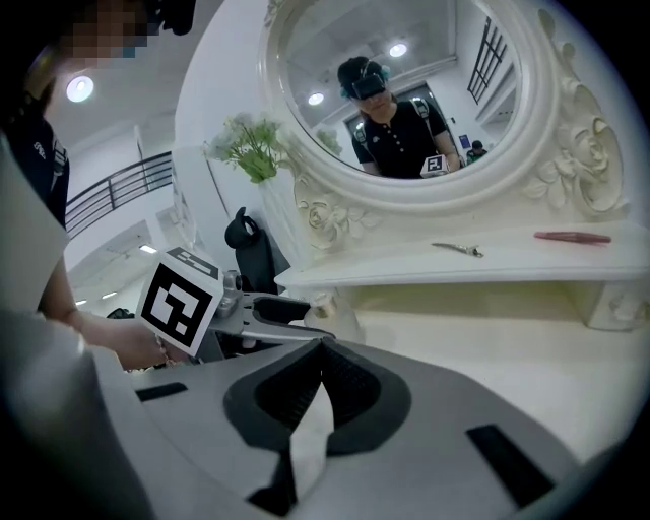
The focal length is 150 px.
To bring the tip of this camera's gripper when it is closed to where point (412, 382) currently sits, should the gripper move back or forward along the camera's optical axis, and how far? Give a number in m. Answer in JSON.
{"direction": "back", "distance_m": 0.054}

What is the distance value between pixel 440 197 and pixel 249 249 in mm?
773

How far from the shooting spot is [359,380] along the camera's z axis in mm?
68

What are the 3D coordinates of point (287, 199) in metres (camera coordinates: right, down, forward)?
(-0.074, -0.129, 0.294)

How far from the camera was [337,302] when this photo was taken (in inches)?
7.44

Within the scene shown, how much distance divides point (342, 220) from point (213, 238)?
1.02 m

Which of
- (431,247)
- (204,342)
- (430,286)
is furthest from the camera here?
(430,286)

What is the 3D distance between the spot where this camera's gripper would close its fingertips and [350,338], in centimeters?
9.0

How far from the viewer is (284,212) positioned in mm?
293

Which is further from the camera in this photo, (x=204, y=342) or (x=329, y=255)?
(x=329, y=255)

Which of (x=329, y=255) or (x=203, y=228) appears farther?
(x=203, y=228)

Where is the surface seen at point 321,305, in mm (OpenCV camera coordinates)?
(-3, 50, 177)

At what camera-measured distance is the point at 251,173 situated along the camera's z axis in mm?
265

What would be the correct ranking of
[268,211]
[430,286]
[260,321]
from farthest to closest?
[268,211]
[430,286]
[260,321]

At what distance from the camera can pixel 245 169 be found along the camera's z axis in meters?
0.26

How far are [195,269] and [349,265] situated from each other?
22.1cm

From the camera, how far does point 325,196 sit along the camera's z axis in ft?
1.03

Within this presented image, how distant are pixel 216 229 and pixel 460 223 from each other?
1248 mm

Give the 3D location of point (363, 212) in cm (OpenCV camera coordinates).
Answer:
(7.5, -9.7, 28.4)

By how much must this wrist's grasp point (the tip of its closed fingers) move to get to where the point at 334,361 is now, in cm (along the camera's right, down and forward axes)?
(1.3, 0.8, -2.1)

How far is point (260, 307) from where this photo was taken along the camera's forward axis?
0.19 m

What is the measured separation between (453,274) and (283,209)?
0.29 meters

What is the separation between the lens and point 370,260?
253 millimetres

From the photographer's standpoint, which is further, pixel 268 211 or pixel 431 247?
pixel 268 211

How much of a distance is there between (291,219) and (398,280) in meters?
0.23

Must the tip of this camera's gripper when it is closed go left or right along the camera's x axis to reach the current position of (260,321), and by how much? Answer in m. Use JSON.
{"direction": "left", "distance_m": 0.056}

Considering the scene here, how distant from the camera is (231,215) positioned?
98.0cm
